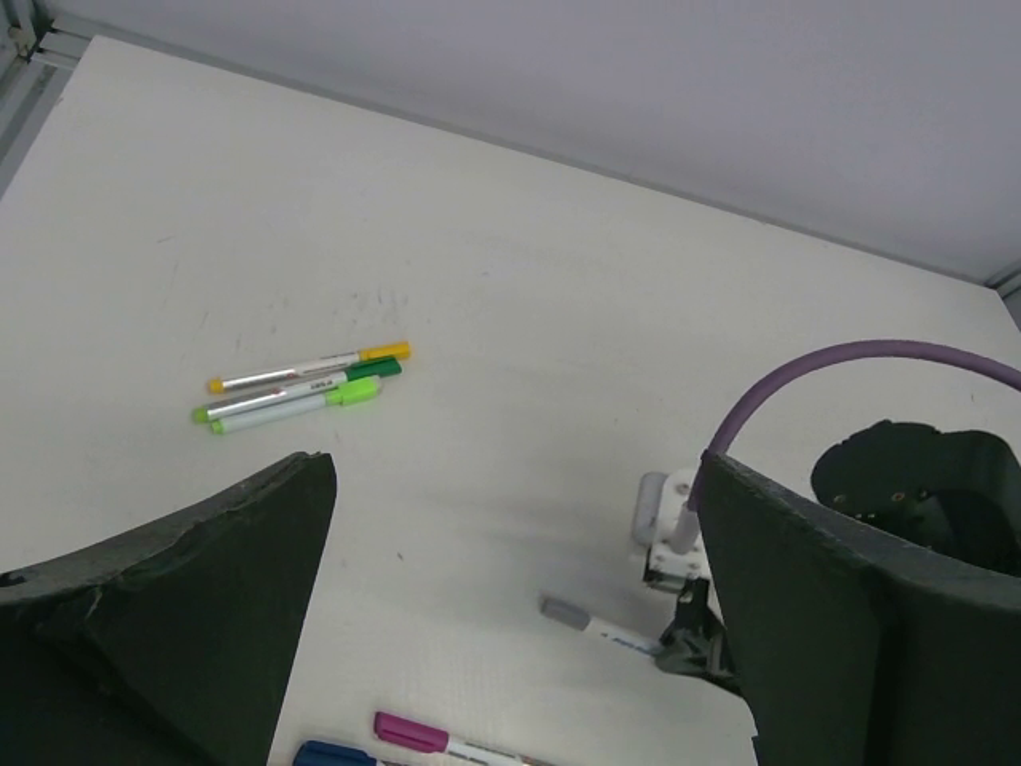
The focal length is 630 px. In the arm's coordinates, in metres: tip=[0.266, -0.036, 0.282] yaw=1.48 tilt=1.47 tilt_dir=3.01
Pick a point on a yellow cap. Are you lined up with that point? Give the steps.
Yellow cap: at (399, 350)
Going straight down, the gripper lands at: (354, 661)
Error right in the image ≈ 0.001 m
Error up in the image ≈ 0.212 m
Image right, in the arm's axes = (cos(yaw), sin(yaw)) = (cos(1.48), sin(1.48)) = (0.091, 0.996)
Image up, in the arm's axes = (-sin(yaw), cos(yaw)) = (-0.996, 0.091)
Move = error right × image right + error up × image up = 0.001 × (0.091, 0.996) + 0.212 × (-0.996, 0.091) = (-0.211, 0.020) m
New position = tip + move = (0.266, -0.036) + (-0.211, 0.020) = (0.055, -0.016) m
Length of the move = √((-0.211)² + 0.020²) = 0.212 m
Lined up (within 0.02 m)? 0.212 ≥ 0.02, so no
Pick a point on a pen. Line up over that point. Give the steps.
Pen: at (362, 390)
Going straight down, the gripper lands at: (354, 661)
Error right in the image ≈ -0.021 m
Error up in the image ≈ 0.172 m
Image right, in the arm's axes = (cos(yaw), sin(yaw)) = (cos(1.48), sin(1.48)) = (0.091, 0.996)
Image up, in the arm's axes = (-sin(yaw), cos(yaw)) = (-0.996, 0.091)
Move = error right × image right + error up × image up = -0.021 × (0.091, 0.996) + 0.172 × (-0.996, 0.091) = (-0.173, -0.005) m
New position = tip + move = (0.266, -0.036) + (-0.173, -0.005) = (0.093, -0.041) m
Length of the move = √((-0.173)² + (-0.005)²) = 0.173 m
Lined up before the move (within 0.02 m)? 0.173 ≥ 0.02, so no
